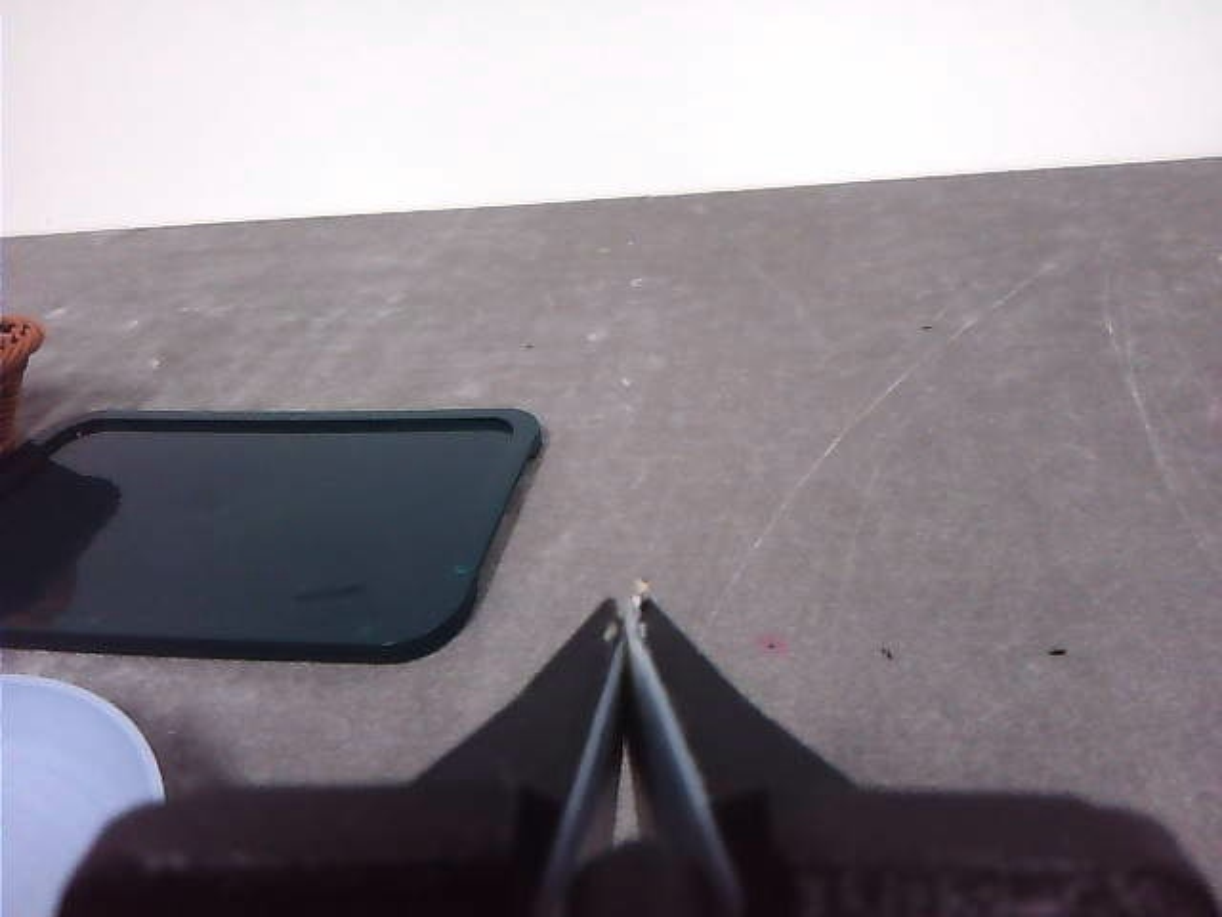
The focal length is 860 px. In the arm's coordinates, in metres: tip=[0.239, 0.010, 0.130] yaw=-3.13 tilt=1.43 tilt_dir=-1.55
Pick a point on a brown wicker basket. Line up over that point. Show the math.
Brown wicker basket: at (23, 335)
Spot straight below the gripper: below the picture
Offset right in the picture ~ -0.302 m
Offset up in the picture ~ 0.312 m
Picture right, in the arm's axes = (cos(yaw), sin(yaw)) = (cos(-3.13), sin(-3.13)) = (-1.000, -0.012)
Picture up, in the arm's axes = (-sin(yaw), cos(yaw)) = (0.012, -1.000)
Move = offset right * picture right + offset up * picture up = -0.302 * (-1.000, -0.012) + 0.312 * (0.012, -1.000) = (0.306, -0.308) m
New position = tip + move = (0.239, 0.010) + (0.306, -0.308) = (0.545, -0.298) m
Distance to move = sqrt(0.306**2 + (-0.308)**2) = 0.434 m
Lined up to begin with (within 0.02 m)? 0.434 >= 0.02, so no
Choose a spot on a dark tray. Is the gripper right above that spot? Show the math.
Dark tray: at (239, 535)
Spot straight below the gripper: below the picture
Offset right in the picture ~ -0.171 m
Offset up in the picture ~ 0.211 m
Picture right, in the arm's axes = (cos(yaw), sin(yaw)) = (cos(-3.13), sin(-3.13)) = (-1.000, -0.012)
Picture up, in the arm's axes = (-sin(yaw), cos(yaw)) = (0.012, -1.000)
Move = offset right * picture right + offset up * picture up = -0.171 * (-1.000, -0.012) + 0.211 * (0.012, -1.000) = (0.174, -0.209) m
New position = tip + move = (0.239, 0.010) + (0.174, -0.209) = (0.413, -0.199) m
Distance to move = sqrt(0.174**2 + (-0.209)**2) = 0.272 m
Lined up (within 0.02 m)? 0.272 >= 0.02, so no
